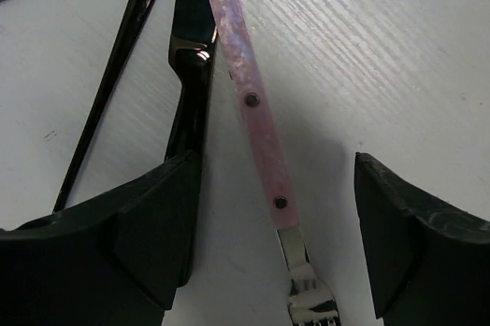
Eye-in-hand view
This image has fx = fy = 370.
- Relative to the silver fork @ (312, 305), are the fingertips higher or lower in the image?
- The fingertips are higher in the image.
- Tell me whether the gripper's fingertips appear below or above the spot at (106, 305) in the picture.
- The gripper's fingertips appear above the spot at (106, 305) in the picture.
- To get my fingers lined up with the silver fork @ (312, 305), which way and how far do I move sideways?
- About 1.8 cm to the right, I think.
